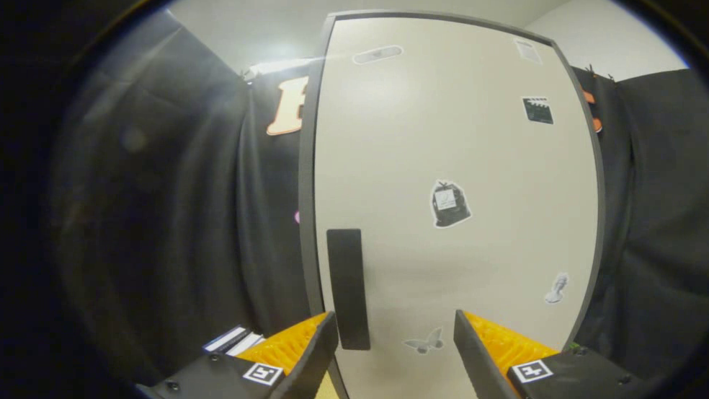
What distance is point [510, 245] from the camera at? 18.7 cm
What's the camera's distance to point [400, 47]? 21.4 cm
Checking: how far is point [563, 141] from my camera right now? 17.7 cm
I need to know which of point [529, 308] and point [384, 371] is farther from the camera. Point [384, 371]
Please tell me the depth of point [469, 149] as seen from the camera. 19.8 cm
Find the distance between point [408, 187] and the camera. 20.8 cm
